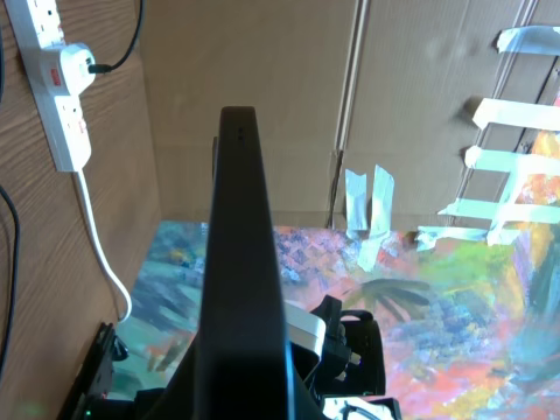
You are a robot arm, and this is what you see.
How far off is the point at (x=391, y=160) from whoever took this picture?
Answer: About 88.4 cm.
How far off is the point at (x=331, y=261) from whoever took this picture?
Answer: About 104.5 cm.
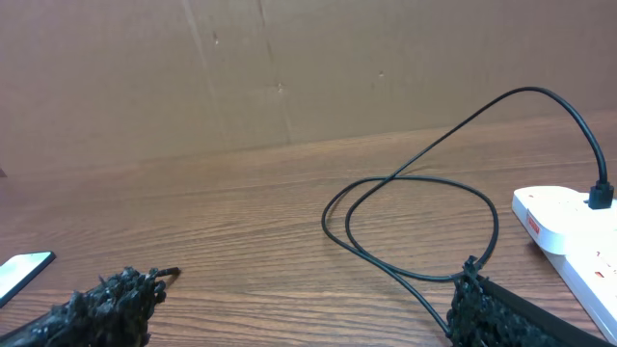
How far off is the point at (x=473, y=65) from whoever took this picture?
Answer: About 52.5 cm.
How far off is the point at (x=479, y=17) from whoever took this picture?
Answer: About 49.1 cm.
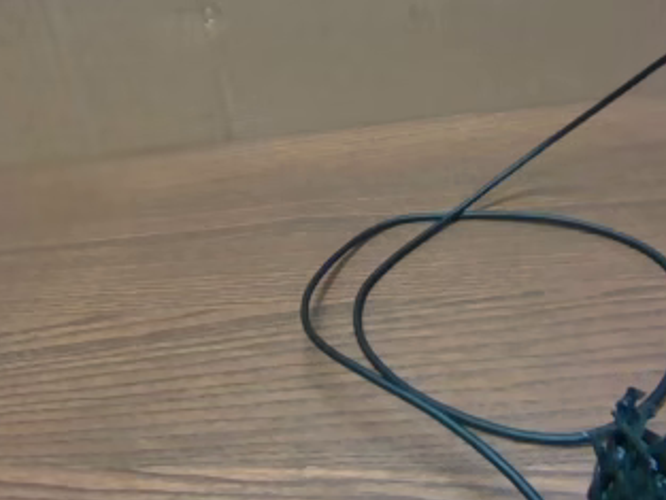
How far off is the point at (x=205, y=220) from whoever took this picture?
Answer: About 52.5 cm.
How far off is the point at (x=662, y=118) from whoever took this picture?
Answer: About 54.4 cm.
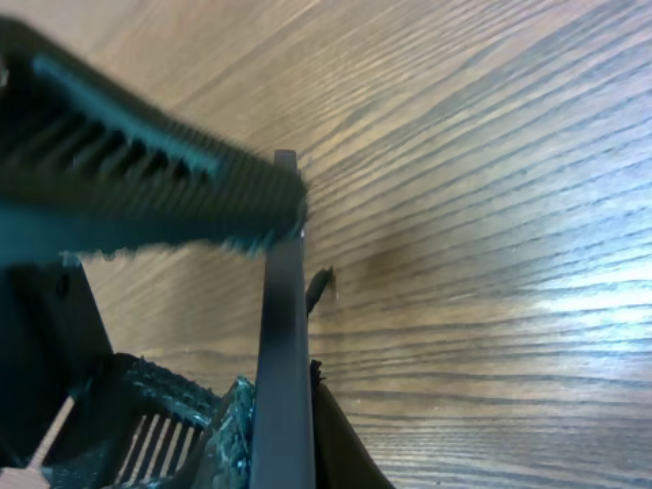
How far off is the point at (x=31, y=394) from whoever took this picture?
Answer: About 12.6 cm.
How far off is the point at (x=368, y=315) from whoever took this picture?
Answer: About 23.5 cm.
